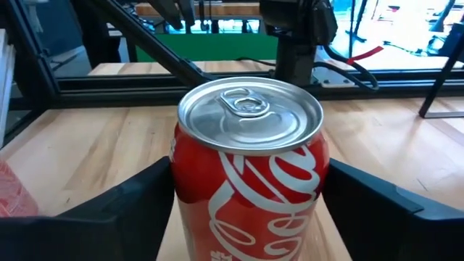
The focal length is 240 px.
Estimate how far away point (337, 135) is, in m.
0.281
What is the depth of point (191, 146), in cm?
8.4
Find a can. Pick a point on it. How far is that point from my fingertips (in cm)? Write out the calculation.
Where the fingertips would meet: pixel (253, 167), depth ≈ 10.9 cm
Can: pixel (246, 180), depth ≈ 7.7 cm
Forward = object depth − fingertip depth = 7.7 − 10.9 = -3.2 cm
Right of the fingertips ≈ -0.5 cm
Down from the fingertips ≈ -0.1 cm
Straight-line distance = √(forward² + right² + down²) = √((-3.2)² + (-0.5)² + (-0.1)²) = 3.2 cm
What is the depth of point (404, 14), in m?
3.526
